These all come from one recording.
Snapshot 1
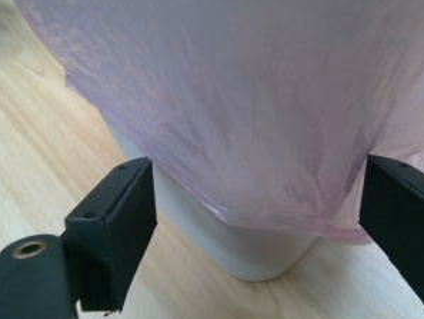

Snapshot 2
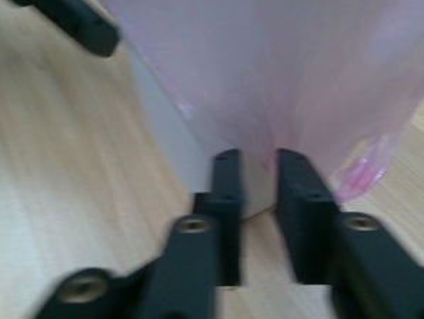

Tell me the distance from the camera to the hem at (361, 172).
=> It's roughly 19.4 cm from the lens.
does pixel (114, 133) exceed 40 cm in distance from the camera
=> no
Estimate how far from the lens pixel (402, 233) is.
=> That's 17.7 cm.
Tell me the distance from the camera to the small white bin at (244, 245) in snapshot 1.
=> Close to 14.3 cm.
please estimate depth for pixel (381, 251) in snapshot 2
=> Looks like 5.9 cm.
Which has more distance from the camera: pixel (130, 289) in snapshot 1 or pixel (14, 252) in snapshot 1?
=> Pixel (130, 289) in snapshot 1.
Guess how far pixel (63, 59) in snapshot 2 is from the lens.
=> Approximately 25.2 cm.
